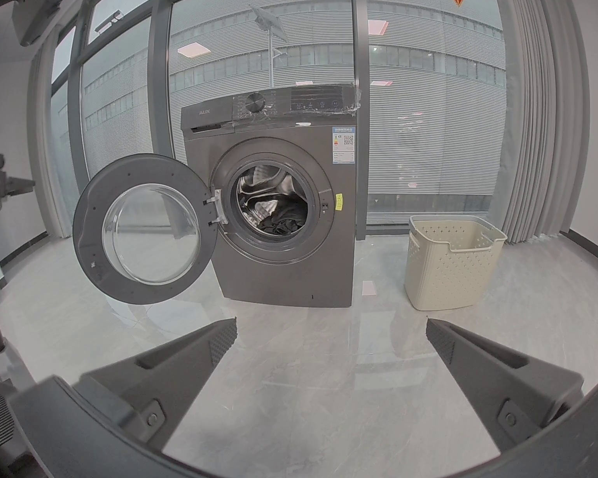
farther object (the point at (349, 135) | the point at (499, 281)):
The point at (499, 281).
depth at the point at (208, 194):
0.646 m.
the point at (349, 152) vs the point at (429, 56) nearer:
The point at (349, 152).
